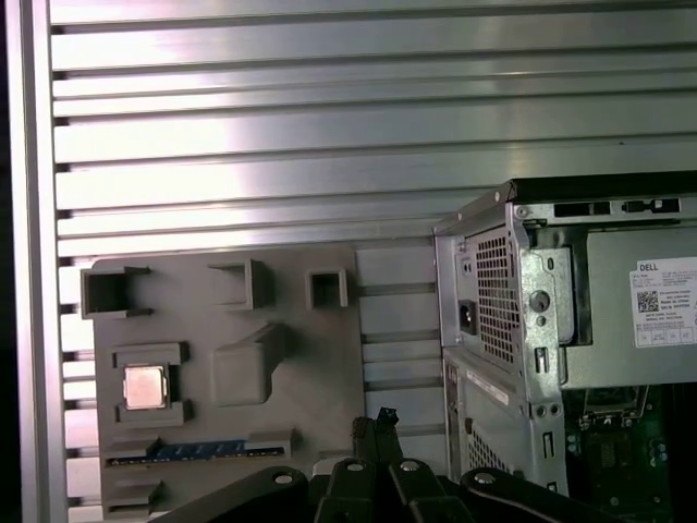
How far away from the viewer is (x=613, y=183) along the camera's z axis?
0.654 feet

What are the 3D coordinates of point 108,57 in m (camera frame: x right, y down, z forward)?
(-0.207, -0.182, 0.370)

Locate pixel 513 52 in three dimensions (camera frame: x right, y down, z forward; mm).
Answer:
(146, -188, 375)

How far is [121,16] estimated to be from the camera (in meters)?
0.370

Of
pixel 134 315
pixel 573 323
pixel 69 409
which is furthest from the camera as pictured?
pixel 69 409

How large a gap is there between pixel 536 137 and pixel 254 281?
269 millimetres

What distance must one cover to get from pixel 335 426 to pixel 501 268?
19.3 centimetres

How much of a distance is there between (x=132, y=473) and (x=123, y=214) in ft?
0.706

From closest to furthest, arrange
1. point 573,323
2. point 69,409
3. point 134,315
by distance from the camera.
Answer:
point 573,323 < point 134,315 < point 69,409

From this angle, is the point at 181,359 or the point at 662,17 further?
the point at 662,17

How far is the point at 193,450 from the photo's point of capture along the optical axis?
33.9cm

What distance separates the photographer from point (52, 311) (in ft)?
1.184

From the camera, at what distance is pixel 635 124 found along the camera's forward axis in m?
0.375

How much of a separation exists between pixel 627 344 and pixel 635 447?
0.660 feet

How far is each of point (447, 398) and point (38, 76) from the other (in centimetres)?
44.0

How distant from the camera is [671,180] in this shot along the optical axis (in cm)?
20.0

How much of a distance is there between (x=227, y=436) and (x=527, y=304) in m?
0.269

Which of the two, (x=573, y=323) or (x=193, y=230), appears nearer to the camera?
(x=573, y=323)

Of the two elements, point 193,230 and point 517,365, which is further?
point 193,230

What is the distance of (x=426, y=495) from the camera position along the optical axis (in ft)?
0.314

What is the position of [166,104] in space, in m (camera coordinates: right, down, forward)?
(-0.156, -0.141, 0.369)

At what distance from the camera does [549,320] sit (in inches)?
7.67

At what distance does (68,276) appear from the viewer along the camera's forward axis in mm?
363
